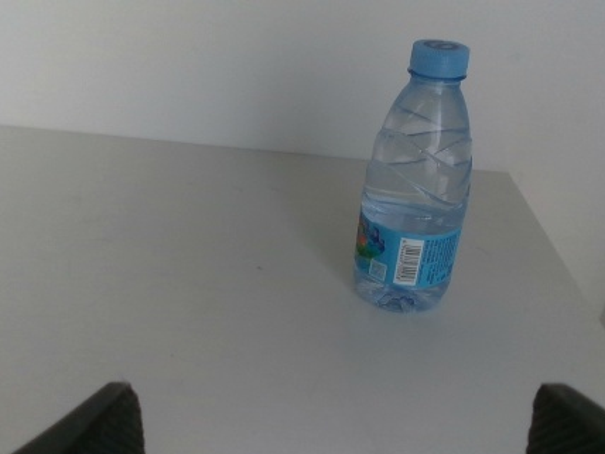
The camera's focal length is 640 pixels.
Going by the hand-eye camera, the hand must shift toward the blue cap up.
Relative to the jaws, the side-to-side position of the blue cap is six centimetres to the right.
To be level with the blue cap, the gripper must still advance twenty-six centimetres.
